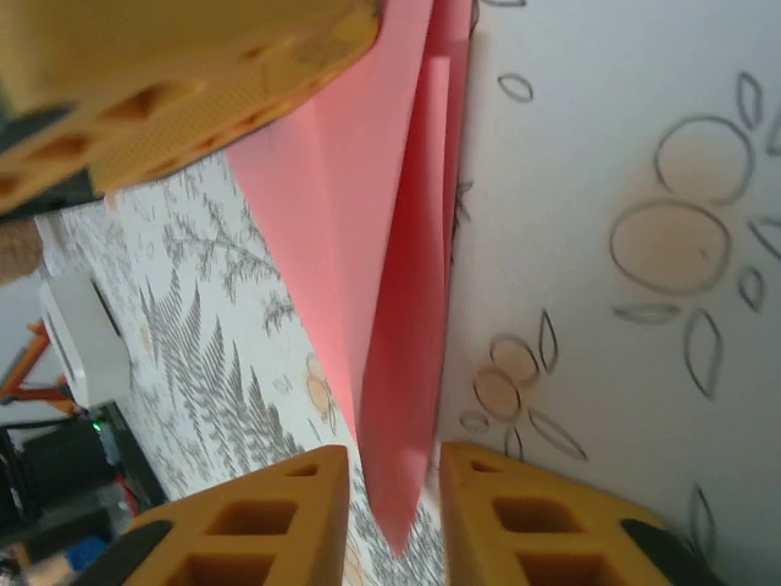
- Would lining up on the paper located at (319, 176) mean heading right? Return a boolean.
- false
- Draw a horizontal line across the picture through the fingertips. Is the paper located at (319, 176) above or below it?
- above
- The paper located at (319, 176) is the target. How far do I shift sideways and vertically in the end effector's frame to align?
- 16 mm left, 49 mm up
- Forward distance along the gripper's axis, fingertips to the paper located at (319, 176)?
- 31 mm
